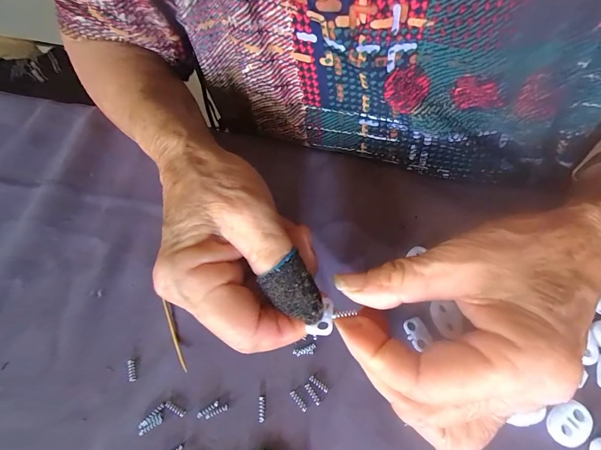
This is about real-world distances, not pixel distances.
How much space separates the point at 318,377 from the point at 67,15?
29.4 centimetres

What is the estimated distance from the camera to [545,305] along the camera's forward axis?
10.6cm

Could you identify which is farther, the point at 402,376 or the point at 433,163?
the point at 433,163

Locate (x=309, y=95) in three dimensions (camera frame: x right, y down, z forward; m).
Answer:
(0.006, -0.086, 0.200)

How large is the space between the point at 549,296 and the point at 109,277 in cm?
23.2

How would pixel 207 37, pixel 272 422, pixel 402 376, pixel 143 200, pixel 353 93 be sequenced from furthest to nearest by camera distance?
1. pixel 143 200
2. pixel 207 37
3. pixel 353 93
4. pixel 272 422
5. pixel 402 376

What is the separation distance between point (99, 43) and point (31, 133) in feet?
0.364

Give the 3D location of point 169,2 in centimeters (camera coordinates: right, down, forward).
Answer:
(-9.2, -15.6, 20.9)

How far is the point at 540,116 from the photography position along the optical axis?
6.35 inches

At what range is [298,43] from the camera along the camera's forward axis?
0.171m

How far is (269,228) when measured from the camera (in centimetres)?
13.0

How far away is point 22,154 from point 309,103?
242 millimetres

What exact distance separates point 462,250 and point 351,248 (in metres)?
0.081

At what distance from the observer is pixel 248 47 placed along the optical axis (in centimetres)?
18.2

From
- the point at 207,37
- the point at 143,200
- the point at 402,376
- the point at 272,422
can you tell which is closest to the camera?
the point at 402,376

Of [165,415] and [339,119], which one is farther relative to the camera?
[339,119]

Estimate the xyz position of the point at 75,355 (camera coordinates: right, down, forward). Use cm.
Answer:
(-13.1, 7.6, 17.5)

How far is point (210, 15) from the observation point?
0.638 ft

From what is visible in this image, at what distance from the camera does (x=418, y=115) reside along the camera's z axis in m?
0.175

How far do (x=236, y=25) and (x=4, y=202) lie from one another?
0.703 ft

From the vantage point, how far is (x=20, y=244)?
20.7 centimetres

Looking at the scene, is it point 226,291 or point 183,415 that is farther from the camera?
point 183,415

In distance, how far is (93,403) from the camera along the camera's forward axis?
163mm
